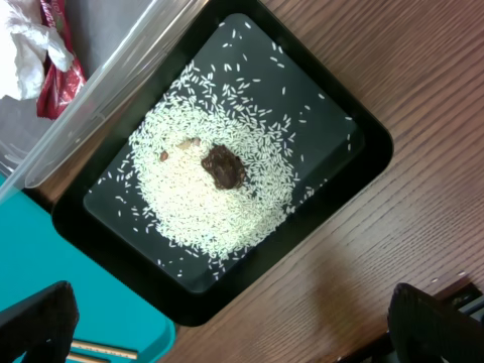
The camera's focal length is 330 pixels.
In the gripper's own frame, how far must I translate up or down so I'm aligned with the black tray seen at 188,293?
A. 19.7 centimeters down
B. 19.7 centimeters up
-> A.
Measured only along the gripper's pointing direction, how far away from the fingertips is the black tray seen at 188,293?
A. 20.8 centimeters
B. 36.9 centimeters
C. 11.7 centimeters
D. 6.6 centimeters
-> A.
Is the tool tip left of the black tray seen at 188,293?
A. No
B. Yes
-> A.
